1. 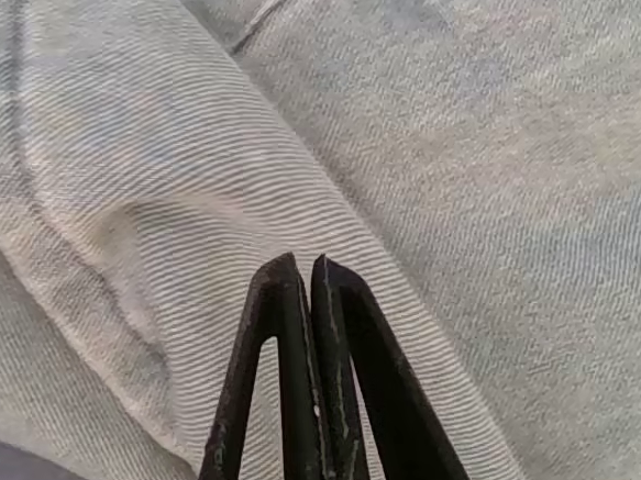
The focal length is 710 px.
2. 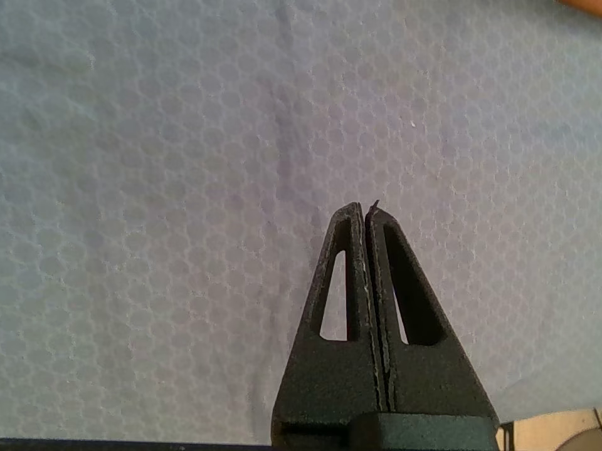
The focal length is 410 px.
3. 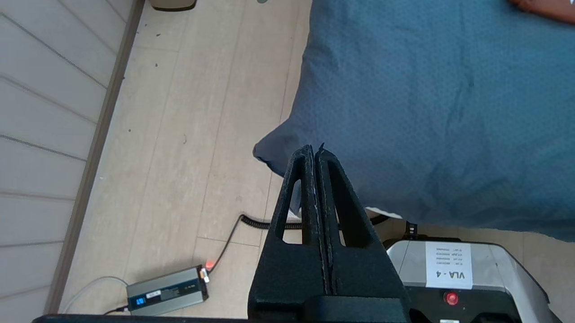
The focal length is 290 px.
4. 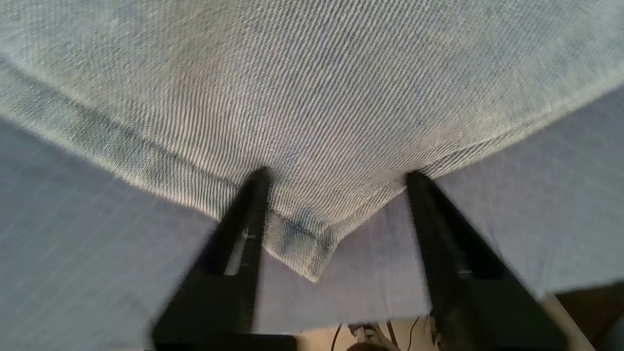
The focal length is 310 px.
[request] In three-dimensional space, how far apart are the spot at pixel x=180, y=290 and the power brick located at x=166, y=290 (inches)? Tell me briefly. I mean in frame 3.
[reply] Looks like 1.8 inches.
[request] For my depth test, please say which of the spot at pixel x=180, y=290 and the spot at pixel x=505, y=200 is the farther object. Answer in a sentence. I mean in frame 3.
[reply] That's the spot at pixel x=180, y=290.
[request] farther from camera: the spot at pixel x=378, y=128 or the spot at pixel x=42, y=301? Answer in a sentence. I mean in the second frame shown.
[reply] The spot at pixel x=378, y=128 is farther.
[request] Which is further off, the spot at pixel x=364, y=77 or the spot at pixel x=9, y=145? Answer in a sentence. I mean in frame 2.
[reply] The spot at pixel x=364, y=77 is further.
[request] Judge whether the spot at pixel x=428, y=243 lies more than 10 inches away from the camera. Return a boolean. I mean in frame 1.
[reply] false
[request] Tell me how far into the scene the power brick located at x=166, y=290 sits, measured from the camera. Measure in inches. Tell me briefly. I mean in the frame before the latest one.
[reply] 33.7 inches.
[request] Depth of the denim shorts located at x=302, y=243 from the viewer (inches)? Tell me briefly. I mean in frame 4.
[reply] About 5.2 inches from the camera.
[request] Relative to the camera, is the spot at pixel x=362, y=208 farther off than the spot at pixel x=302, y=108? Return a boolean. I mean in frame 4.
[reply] true
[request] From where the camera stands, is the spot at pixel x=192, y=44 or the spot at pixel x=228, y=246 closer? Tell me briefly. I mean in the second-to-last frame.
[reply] Going with the spot at pixel x=228, y=246.
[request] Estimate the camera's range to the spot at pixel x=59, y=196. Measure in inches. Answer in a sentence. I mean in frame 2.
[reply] That's 6.2 inches.
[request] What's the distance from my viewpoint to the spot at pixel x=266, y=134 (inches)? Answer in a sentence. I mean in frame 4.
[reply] Its depth is about 4.2 inches.
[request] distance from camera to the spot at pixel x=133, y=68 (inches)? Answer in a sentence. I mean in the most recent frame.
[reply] The depth is 3.7 inches.
